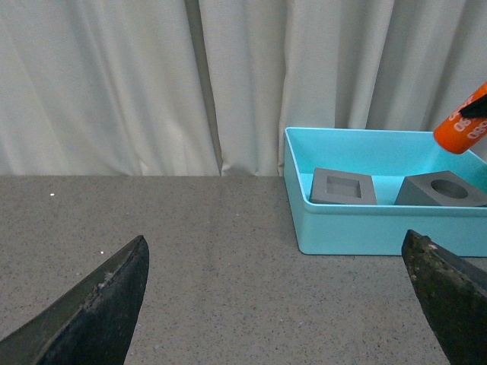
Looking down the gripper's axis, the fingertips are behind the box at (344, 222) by 24.6 centimeters.
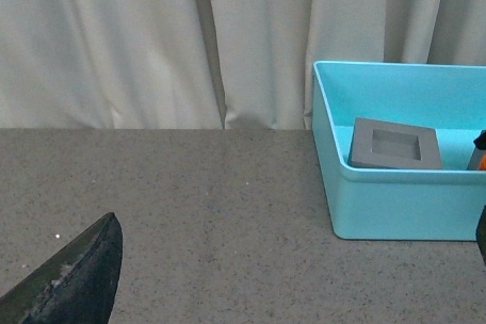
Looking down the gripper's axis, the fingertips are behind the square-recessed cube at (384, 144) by 33.0 centimeters.
